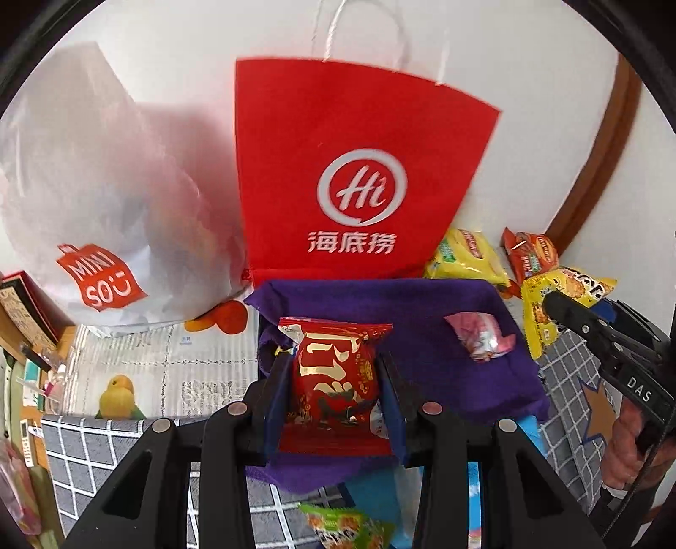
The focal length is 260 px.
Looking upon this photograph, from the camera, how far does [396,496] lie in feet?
0.607

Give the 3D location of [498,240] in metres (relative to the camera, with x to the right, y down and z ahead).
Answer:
(0.365, -0.117, 0.482)

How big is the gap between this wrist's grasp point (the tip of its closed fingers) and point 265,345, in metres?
0.124

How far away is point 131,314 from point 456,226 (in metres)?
0.511

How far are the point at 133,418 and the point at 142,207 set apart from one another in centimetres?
21.2

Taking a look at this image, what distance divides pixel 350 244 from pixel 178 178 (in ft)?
0.632

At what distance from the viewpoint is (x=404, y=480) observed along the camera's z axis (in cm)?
18.0

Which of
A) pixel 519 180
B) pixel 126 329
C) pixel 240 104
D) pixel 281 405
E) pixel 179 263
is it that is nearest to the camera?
pixel 281 405

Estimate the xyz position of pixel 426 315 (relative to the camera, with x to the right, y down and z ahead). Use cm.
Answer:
(12.2, 2.9, 32.6)

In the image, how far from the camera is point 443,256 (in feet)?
1.157

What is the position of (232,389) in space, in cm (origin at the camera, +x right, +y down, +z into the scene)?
(-10.4, 9.9, 24.1)

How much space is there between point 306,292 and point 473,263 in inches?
10.46

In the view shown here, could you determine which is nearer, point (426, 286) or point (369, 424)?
point (369, 424)

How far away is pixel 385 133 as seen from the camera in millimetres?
183

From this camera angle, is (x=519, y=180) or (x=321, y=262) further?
(x=519, y=180)

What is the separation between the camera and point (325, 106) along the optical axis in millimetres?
159

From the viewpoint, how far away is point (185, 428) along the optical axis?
6.7 centimetres

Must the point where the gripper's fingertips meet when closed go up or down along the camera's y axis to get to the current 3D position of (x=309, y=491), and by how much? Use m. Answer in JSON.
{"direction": "down", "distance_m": 0.133}

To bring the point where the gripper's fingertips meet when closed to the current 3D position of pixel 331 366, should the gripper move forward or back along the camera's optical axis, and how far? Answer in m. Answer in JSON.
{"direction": "back", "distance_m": 0.034}

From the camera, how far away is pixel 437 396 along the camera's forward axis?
256 millimetres

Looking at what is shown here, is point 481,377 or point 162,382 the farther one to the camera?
point 481,377

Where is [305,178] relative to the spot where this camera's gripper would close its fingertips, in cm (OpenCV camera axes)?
(-2.4, -13.5, 7.8)

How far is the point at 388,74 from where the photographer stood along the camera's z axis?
140 millimetres

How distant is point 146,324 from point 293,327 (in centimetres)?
25.1

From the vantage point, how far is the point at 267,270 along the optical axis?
0.289m

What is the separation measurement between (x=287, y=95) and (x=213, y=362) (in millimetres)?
265

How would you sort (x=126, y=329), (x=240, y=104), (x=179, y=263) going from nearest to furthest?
(x=240, y=104)
(x=179, y=263)
(x=126, y=329)
